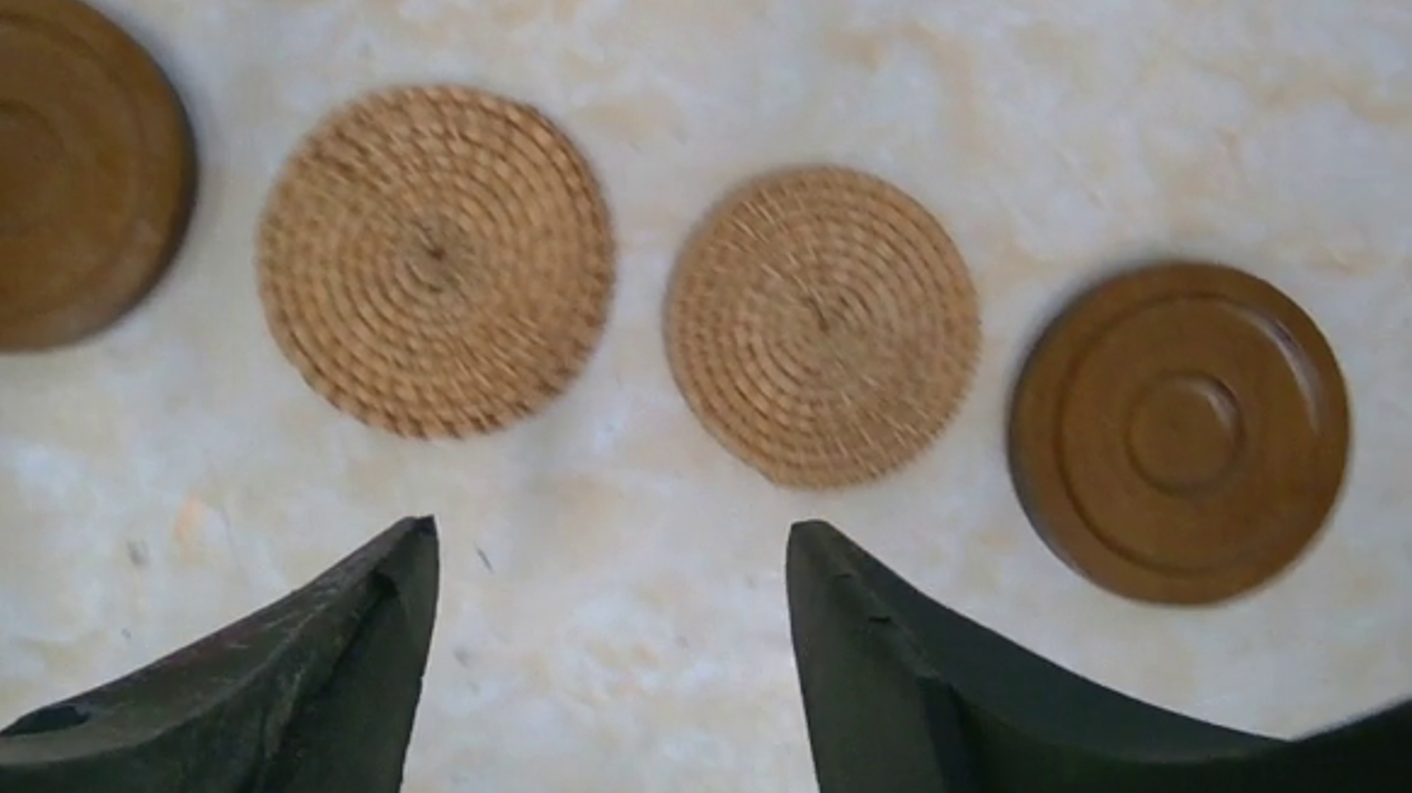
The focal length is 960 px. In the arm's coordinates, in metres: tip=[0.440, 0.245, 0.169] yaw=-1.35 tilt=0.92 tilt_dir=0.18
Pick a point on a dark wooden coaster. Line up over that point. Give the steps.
Dark wooden coaster: at (18, 161)
Going straight down, the gripper lands at: (592, 490)
Offset right in the image ~ -0.171 m
Offset up in the image ~ 0.097 m
Image right, in the arm's axes = (cos(yaw), sin(yaw)) = (cos(-1.35), sin(-1.35)) = (0.219, -0.976)
Image up, in the arm's axes = (-sin(yaw), cos(yaw)) = (0.976, 0.219)
Move = offset right * image right + offset up * image up = -0.171 * (0.219, -0.976) + 0.097 * (0.976, 0.219) = (0.057, 0.188) m
New position = tip + move = (0.440, 0.245) + (0.057, 0.188) = (0.497, 0.433) m
Distance to move = sqrt(0.057**2 + 0.188**2) = 0.196 m
Already lined up (within 0.02 m)? 0.196 >= 0.02, so no
